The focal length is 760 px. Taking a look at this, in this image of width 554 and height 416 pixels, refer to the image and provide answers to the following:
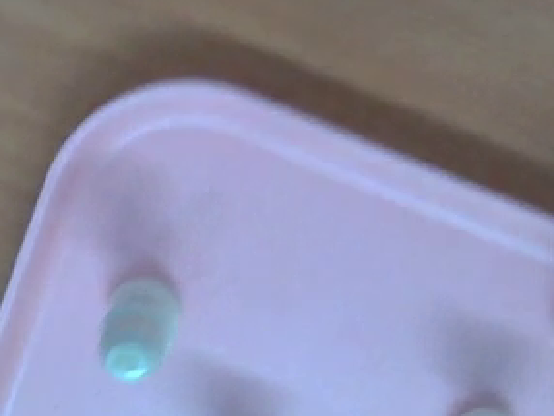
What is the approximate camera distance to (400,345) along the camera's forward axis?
0.631 ft

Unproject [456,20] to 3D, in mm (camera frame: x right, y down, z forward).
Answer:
(41, -43, 186)

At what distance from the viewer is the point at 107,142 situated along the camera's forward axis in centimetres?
17.6

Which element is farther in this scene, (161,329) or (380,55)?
(380,55)

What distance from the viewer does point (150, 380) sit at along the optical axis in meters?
0.187

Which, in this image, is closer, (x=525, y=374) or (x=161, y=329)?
(x=161, y=329)

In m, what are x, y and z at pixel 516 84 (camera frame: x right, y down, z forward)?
(0.055, -0.029, 0.190)

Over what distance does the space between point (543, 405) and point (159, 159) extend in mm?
114

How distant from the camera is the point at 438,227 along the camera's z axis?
189 millimetres

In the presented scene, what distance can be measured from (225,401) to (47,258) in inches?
2.27

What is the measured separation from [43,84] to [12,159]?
0.065ft

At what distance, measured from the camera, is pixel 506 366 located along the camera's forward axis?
0.643 feet

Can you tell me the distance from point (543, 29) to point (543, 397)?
9.0cm

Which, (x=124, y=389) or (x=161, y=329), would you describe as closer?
(x=161, y=329)

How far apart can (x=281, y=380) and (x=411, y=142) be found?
6.6 centimetres

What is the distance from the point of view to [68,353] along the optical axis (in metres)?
0.184

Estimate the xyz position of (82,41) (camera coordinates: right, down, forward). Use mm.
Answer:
(-46, -39, 178)

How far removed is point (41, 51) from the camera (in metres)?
0.177

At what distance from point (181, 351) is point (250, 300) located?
0.071 feet

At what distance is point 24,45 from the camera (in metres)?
0.177

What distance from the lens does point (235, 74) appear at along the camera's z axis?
0.183 meters
